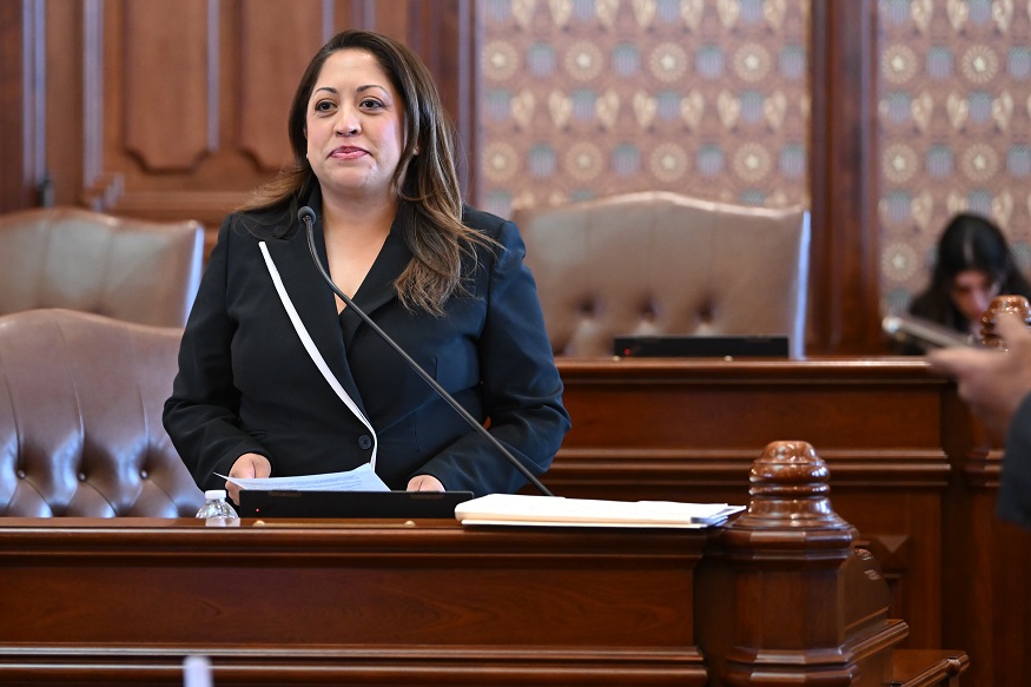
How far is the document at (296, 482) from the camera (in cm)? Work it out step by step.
Endpoints: (221, 476), (379, 476)
True size ≈ 22.3 cm
Size in pixels = 379 - 221 = 158 px
Focal length ≈ 4700 px
Depth = focal length × true size / size in pixels = 4700 × 22.3 / 158 = 663.4 cm
